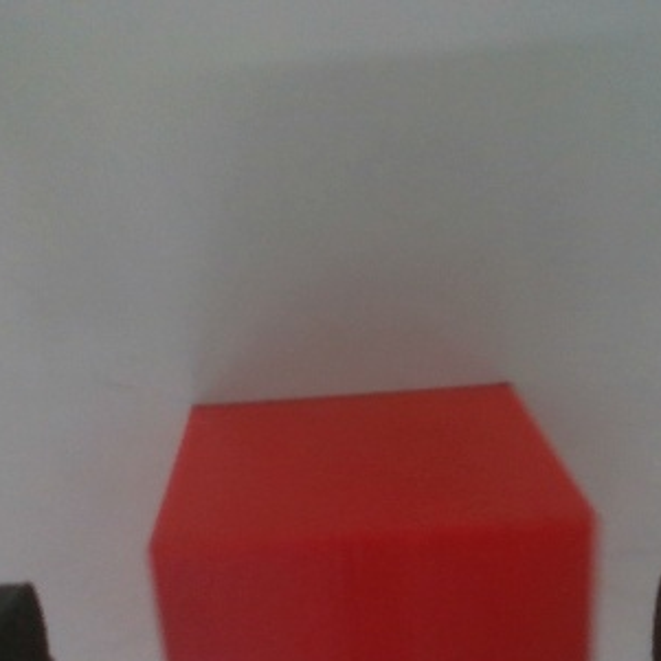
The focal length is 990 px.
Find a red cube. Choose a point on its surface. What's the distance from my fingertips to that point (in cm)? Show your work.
Where the fingertips would meet: at (371, 639), depth: about 11.9 cm
Red cube: at (370, 547), depth: about 11.5 cm
Ahead = object depth - fingertip depth = 11.5 - 11.9 = -0.4 cm
Right of the fingertips: about 0.0 cm
Down from the fingertips: about -1.1 cm
Distance = sqrt(ahead^2 + right^2 + down^2) = sqrt((-0.4)^2 + 0.0^2 + (-1.1)^2) = 1.2 cm
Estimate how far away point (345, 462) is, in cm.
13.5
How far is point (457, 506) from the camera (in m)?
0.12
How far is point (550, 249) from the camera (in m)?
0.15
